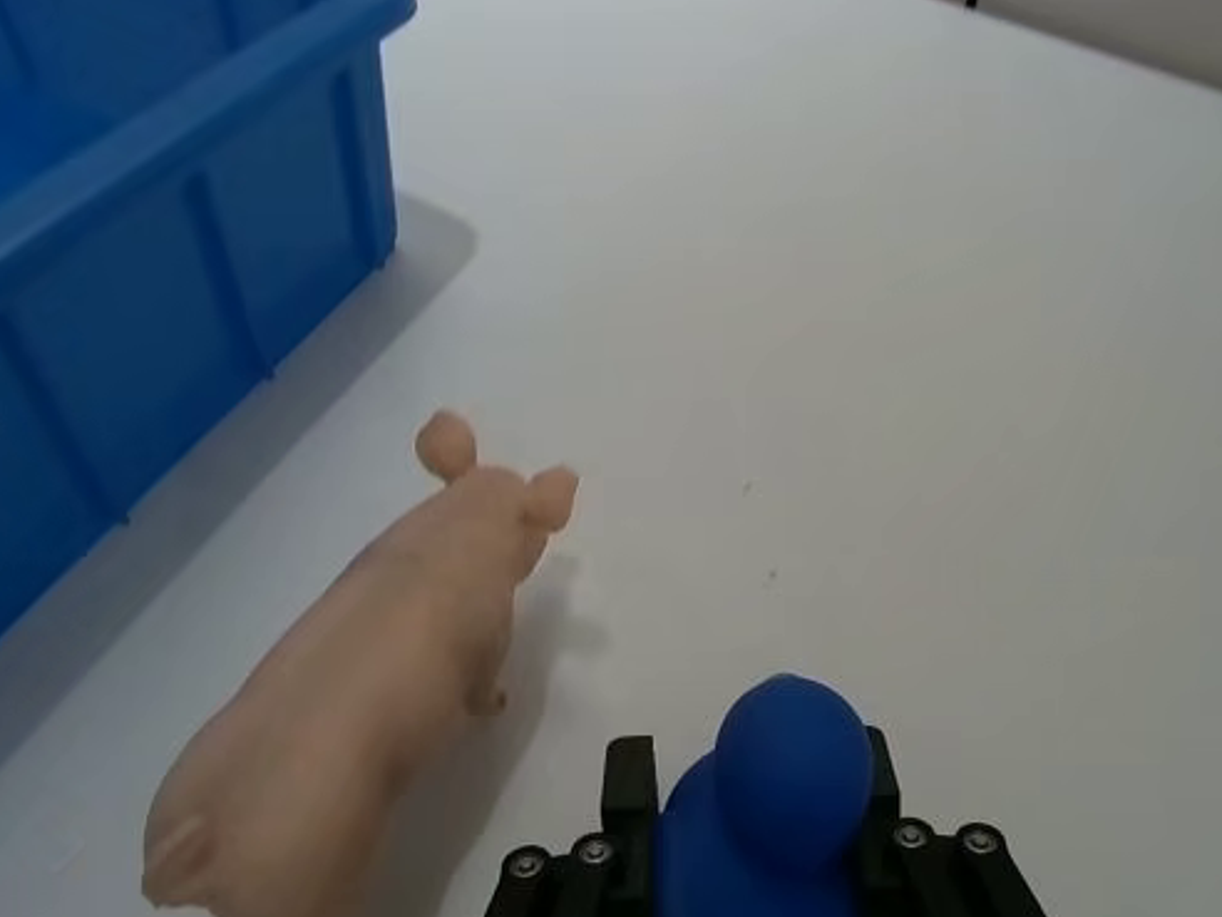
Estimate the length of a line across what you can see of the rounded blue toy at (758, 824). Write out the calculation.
Real size ≈ 3.2 cm
Edge pixels: (659, 828), (862, 820)
Apparent size = √((862 − 659)² + (828 − 820)²) = 203 px
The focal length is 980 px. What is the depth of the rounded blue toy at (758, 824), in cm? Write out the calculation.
Distance from the camera = focal length × real size ÷ apparent size = 980 × 3.2 ÷ 203 = 15.4 cm
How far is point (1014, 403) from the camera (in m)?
0.268
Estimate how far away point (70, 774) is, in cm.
17.1
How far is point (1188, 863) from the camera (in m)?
0.193
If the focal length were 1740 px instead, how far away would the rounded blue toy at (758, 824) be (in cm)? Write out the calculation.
Distance from the camera = focal length × real size ÷ apparent size = 1740 × 3.2 ÷ 203 = 27.4 cm
